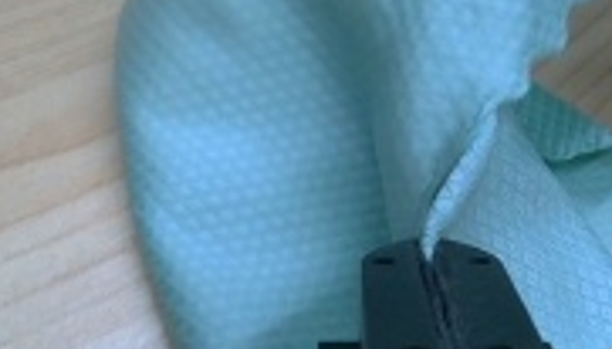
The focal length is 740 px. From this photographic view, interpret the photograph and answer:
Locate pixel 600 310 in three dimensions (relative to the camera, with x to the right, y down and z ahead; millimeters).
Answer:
(48, 22, 115)

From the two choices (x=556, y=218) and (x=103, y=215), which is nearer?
(x=556, y=218)

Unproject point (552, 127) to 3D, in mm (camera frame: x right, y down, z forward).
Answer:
(57, -11, 168)

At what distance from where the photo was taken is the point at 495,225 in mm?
109

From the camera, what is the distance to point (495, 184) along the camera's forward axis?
0.359 ft

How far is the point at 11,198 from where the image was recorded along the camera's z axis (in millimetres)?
145

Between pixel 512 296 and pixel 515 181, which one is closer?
pixel 512 296

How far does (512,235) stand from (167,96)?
7.3 cm

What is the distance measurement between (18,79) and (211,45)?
1.84 inches

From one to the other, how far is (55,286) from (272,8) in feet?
0.212

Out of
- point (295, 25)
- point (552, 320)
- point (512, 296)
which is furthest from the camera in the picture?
point (295, 25)

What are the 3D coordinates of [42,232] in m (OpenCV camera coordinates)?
(-0.050, 0.011, 0.141)

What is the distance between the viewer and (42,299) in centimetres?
13.2

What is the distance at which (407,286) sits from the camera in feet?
0.292

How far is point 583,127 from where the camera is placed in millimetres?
167

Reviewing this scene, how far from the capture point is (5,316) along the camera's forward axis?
0.129m

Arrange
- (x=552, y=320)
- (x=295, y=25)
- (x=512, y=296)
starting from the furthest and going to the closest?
(x=295, y=25), (x=552, y=320), (x=512, y=296)

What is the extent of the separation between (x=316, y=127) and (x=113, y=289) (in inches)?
1.86

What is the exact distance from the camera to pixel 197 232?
126mm

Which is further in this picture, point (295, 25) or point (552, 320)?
point (295, 25)

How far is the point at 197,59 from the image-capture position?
14.8 cm

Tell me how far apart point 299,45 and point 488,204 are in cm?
4.8
